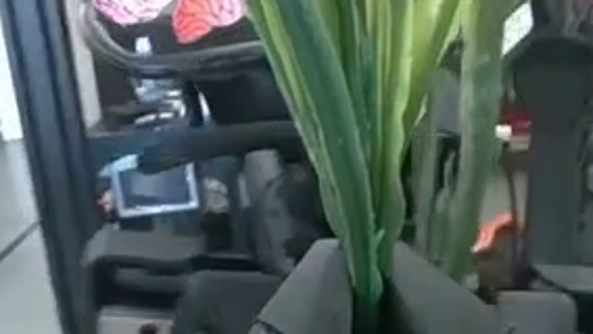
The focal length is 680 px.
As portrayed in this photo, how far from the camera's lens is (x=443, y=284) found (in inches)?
3.42

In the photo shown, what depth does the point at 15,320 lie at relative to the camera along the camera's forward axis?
3093 millimetres

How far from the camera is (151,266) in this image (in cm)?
21.2

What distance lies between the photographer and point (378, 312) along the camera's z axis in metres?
0.088

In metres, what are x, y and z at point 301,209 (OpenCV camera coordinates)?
(0.002, 0.014, 0.230)

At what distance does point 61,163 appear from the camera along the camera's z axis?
0.463m

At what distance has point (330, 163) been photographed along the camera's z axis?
0.305ft

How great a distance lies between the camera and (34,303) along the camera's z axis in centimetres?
324.5

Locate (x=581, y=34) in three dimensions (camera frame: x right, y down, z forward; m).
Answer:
(0.204, -0.095, 0.479)

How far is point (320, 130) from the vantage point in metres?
0.093

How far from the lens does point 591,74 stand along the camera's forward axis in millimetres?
488

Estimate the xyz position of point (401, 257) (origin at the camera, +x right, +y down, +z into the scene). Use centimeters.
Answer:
(1.5, 1.3, 9.6)
